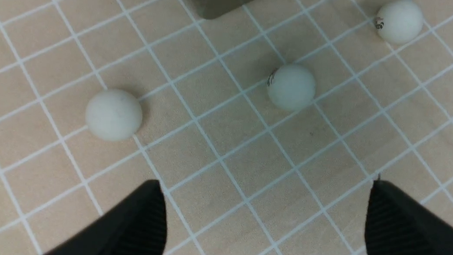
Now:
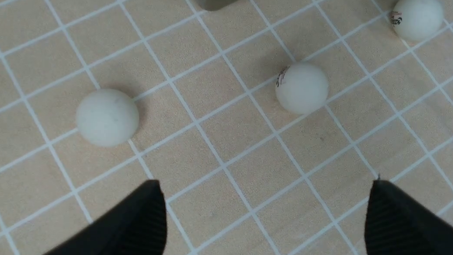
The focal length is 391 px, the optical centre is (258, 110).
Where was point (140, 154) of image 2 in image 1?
[144, 148]
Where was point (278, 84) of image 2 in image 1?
[268, 83]
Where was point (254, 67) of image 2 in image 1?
[248, 70]
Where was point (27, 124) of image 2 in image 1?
[43, 122]
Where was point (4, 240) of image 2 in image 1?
[21, 226]
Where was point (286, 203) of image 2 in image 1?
[277, 193]
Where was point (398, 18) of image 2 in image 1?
[381, 23]
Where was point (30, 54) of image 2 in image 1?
[46, 60]
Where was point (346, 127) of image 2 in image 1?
[334, 123]
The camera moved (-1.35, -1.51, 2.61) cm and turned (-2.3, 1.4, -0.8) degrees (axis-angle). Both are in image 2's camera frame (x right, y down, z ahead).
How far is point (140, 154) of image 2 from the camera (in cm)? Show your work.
Match in image 1: (144, 148)
Lens distortion: small
With the camera's turn undone = (144, 148) rotated by (2.3, -1.4, 0.8) degrees = (134, 131)
Disparity in y = 131 - 154 = -23 px
Pixels from centre = 131 - 110 = 21 px
Depth = (focal length * move down - pixels from centre * move ahead) / disparity = (391 * (-1.51) - 21 * 2.61) / (-23) = (-590.41 - 54.81) / (-23) = -645.22 / (-23) = 28.1 cm
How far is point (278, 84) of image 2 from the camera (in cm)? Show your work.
Match in image 1: (268, 83)
Lens distortion: small
With the camera's turn undone = (268, 83) rotated by (2.3, -1.4, 0.8) degrees = (259, 67)
Disparity in x = 259 - 278 = -19 px
Pixels from centre = 259 - 258 = 1 px
Depth = (focal length * move right - pixels from centre * move ahead) / disparity = (391 * (-1.35) - 1 * 2.61) / (-19) = (-527.85 - 2.61) / (-19) = -530.46 / (-19) = 27.9 cm
